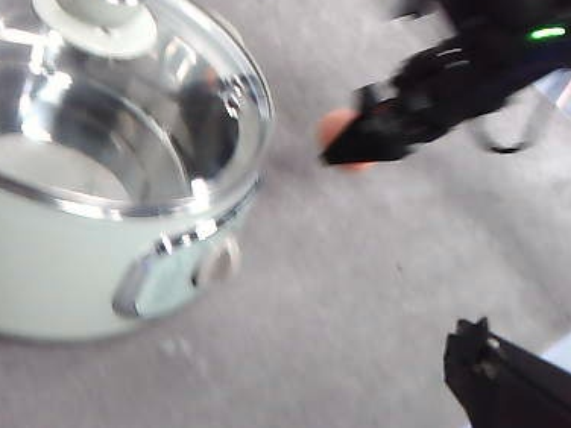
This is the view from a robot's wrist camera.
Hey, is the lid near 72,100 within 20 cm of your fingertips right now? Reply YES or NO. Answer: NO
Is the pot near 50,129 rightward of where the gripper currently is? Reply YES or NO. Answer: NO
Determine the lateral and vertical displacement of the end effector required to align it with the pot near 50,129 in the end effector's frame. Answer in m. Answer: left: 0.127 m, down: 0.056 m
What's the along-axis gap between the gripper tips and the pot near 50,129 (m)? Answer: 0.394 m
